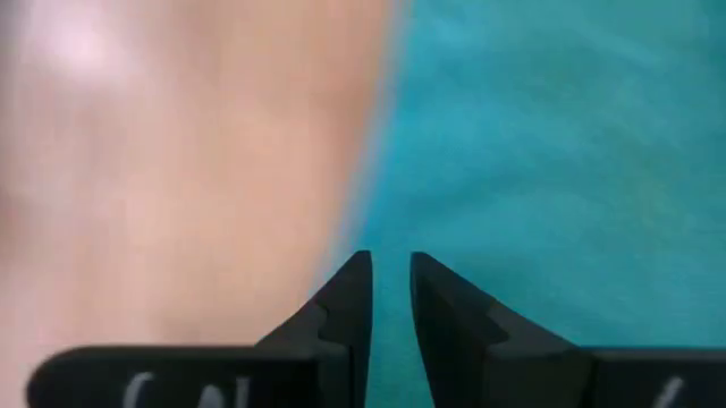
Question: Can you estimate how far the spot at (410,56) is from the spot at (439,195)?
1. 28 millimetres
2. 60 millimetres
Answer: 2

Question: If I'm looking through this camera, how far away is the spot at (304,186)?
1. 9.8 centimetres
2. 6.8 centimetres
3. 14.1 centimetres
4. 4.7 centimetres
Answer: 3

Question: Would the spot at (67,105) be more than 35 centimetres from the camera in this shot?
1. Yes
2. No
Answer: 2

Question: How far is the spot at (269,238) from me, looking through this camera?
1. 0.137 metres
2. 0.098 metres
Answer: 1

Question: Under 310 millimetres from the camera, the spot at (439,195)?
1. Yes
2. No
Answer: 1

